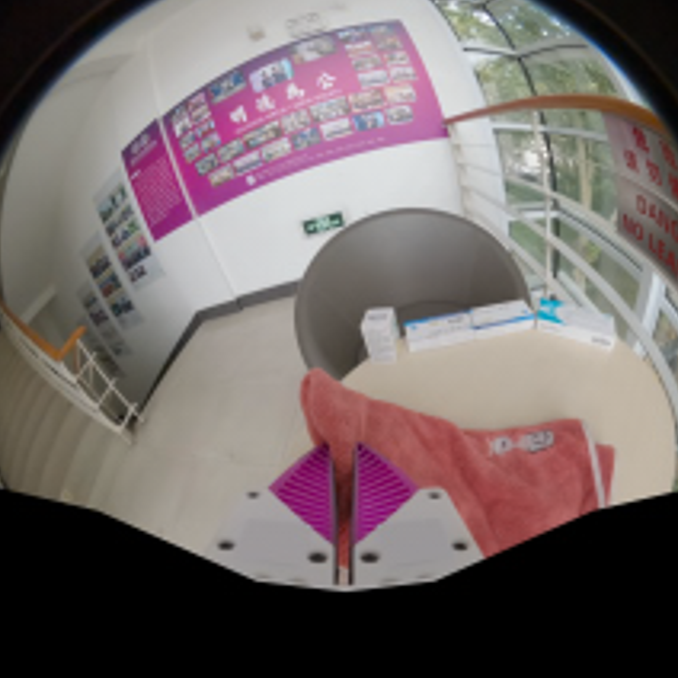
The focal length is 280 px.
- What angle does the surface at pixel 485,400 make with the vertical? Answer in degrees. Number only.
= 90
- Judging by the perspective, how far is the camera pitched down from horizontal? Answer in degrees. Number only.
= 35
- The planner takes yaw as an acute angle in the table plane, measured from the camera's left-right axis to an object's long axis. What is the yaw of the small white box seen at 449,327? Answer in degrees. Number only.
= 8
